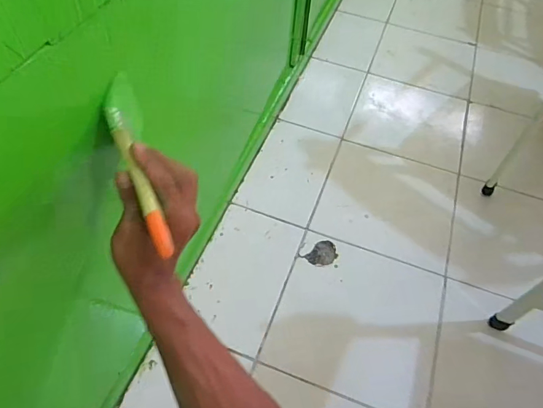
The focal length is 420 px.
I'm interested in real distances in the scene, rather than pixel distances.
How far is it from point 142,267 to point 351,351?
490 mm

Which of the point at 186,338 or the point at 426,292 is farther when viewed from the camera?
the point at 426,292

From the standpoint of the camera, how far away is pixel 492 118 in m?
1.182

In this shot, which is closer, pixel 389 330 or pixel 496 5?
pixel 389 330

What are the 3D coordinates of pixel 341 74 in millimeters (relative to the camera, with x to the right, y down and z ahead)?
(213, -396, 1276)

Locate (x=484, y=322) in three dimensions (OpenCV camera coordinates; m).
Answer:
(0.418, 0.233, 0.819)

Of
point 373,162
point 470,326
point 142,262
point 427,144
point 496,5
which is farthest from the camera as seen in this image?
point 496,5

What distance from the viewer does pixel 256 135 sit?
3.323ft

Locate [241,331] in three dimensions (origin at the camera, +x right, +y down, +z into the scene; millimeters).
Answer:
(-55, 236, 772)

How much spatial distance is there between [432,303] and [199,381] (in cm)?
55.5

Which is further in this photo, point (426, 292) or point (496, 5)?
point (496, 5)

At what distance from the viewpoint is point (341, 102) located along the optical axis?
1214 millimetres

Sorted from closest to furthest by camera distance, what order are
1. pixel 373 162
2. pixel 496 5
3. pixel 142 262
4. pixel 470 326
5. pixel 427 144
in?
pixel 142 262
pixel 470 326
pixel 373 162
pixel 427 144
pixel 496 5

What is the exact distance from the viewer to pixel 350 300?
829 mm

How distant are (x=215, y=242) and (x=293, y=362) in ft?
0.942

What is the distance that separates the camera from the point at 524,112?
3.408 feet

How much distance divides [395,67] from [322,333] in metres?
0.855

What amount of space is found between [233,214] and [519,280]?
621 millimetres

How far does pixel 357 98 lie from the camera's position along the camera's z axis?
1216mm

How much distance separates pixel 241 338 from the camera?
76.3 cm

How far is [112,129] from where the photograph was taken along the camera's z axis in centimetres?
39.5

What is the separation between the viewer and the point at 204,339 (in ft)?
1.371

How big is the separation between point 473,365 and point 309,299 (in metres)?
0.361
